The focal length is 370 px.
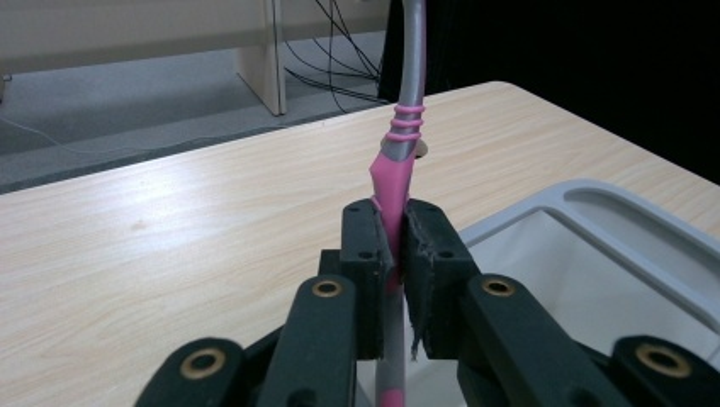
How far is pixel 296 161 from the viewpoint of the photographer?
35.4cm

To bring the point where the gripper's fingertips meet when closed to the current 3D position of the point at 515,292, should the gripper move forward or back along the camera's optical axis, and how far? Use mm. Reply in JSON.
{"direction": "back", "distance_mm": 47}

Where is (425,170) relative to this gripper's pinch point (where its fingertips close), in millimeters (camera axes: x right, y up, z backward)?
(54, 40, -246)

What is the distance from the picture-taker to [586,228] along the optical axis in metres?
0.14

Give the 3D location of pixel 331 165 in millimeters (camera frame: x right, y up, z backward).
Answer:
(-27, 37, -354)

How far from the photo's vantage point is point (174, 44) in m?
1.31

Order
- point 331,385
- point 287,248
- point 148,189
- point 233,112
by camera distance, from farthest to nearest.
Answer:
point 233,112
point 148,189
point 287,248
point 331,385

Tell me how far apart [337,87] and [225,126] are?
645mm

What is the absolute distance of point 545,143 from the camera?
1.366 ft

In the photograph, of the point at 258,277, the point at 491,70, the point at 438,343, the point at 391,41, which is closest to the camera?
the point at 438,343

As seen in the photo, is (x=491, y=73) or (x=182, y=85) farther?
(x=182, y=85)

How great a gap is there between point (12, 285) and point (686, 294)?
1.123ft

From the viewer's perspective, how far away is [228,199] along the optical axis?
0.31 meters

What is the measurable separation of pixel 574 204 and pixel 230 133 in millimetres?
1594

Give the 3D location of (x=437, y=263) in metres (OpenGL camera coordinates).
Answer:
(0.015, -0.012, -0.074)

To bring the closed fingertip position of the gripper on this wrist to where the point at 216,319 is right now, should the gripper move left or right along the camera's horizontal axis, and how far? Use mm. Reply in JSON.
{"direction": "left", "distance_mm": 97}

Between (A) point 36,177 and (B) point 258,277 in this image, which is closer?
(B) point 258,277

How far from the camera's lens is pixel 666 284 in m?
0.12

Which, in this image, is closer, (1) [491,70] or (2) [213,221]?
(2) [213,221]

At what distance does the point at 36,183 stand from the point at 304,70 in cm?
131.9

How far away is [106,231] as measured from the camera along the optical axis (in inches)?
10.58

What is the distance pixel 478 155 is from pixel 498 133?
60mm

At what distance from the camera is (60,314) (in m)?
0.22

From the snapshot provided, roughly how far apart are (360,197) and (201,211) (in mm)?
131

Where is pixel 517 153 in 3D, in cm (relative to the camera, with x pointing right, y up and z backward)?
(16.9, 5.4, -39.5)

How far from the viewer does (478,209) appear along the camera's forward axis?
1.057 ft

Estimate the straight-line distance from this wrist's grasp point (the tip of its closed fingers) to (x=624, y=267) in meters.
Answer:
0.09
